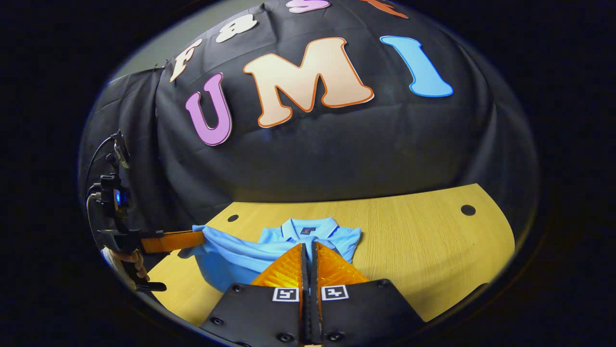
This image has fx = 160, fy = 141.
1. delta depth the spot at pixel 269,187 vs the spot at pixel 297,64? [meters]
0.231 metres
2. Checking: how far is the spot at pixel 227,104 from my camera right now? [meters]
0.430 metres
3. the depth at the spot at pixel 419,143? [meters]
0.348 metres
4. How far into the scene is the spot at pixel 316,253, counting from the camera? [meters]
0.113 metres
